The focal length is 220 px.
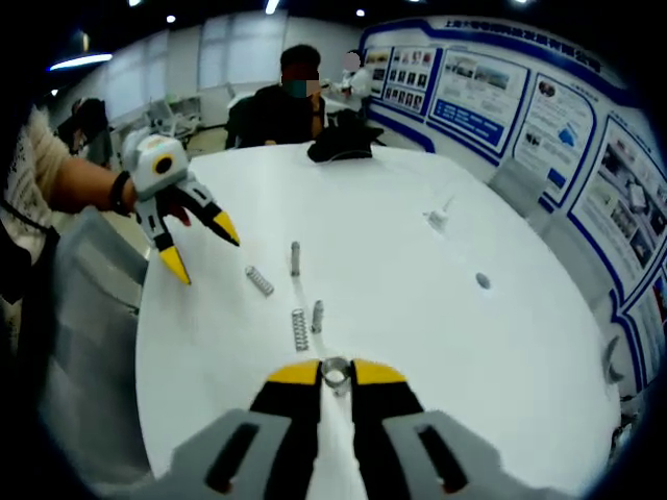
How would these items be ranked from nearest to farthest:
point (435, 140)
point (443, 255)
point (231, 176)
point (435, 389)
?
1. point (435, 389)
2. point (443, 255)
3. point (231, 176)
4. point (435, 140)

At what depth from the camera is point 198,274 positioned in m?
0.28

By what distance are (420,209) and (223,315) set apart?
0.47 m

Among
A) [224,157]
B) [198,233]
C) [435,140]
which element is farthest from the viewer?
[435,140]

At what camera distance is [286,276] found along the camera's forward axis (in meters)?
0.31

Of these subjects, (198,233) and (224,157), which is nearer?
(198,233)

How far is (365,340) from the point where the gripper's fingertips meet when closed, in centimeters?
14.2

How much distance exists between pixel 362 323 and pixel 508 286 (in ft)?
1.14

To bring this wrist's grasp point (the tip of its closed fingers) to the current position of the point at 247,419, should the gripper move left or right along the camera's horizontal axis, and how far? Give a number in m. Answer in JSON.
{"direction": "left", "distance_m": 0.031}

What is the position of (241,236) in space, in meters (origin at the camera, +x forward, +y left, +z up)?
(0.350, 0.165, 0.035)

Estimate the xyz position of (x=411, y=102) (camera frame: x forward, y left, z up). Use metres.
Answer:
(2.392, -1.037, 2.181)

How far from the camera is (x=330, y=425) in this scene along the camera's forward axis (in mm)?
181

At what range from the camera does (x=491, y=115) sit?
140.3 cm

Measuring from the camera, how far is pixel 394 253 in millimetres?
376

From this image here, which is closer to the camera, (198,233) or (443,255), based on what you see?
(198,233)

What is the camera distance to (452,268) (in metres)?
0.38

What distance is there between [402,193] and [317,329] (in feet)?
1.44

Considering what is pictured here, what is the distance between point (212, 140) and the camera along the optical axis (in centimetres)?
289.9

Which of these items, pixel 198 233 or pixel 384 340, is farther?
pixel 198 233

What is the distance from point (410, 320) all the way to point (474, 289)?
16.5 centimetres

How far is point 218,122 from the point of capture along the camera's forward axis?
3272 millimetres

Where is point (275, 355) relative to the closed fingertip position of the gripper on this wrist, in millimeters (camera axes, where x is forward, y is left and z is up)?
(102, 75, -51)

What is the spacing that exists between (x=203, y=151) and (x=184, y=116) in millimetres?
859

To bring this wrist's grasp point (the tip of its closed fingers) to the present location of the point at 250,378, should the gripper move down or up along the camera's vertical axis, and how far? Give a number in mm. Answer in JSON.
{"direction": "down", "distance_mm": 72}

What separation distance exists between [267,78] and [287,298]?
4.45 metres

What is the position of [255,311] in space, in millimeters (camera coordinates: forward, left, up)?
(262, 104, -70)

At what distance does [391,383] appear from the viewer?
76 millimetres
